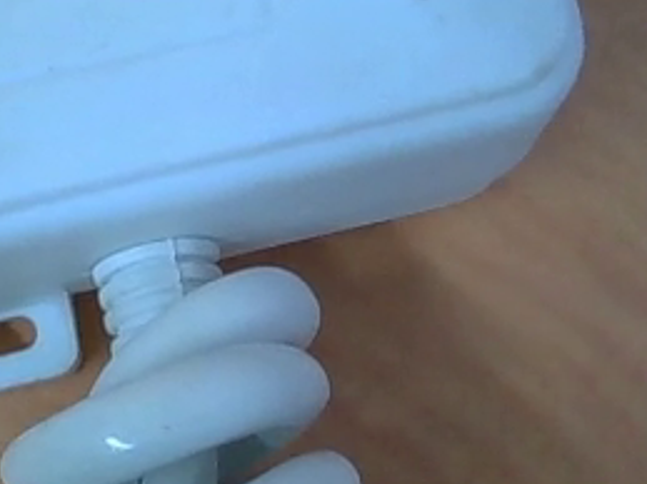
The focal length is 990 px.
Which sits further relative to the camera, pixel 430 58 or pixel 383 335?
pixel 383 335

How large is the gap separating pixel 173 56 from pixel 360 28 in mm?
14

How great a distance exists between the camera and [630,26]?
4.54 inches

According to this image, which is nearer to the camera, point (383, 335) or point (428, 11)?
point (428, 11)

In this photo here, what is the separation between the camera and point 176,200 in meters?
0.074

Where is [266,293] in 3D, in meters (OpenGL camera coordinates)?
(-0.005, -0.004, -0.080)

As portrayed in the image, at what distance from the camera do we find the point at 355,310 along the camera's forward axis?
0.345ft

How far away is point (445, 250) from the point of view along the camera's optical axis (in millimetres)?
108

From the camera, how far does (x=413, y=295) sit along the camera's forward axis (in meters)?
0.106

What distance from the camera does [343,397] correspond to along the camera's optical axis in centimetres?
10.3

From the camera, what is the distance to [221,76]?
0.074 meters

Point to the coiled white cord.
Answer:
[178,482]

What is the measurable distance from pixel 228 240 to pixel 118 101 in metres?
0.020

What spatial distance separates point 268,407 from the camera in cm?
7.6

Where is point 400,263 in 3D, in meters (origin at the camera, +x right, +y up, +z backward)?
(0.008, -0.002, -0.107)

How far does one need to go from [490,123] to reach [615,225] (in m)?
0.038
